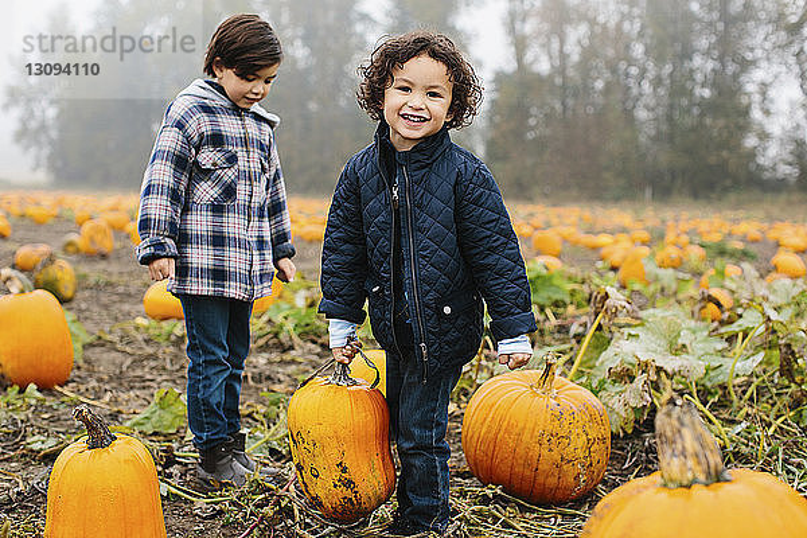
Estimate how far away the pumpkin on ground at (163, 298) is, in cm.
466.0
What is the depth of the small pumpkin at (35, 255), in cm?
630.1
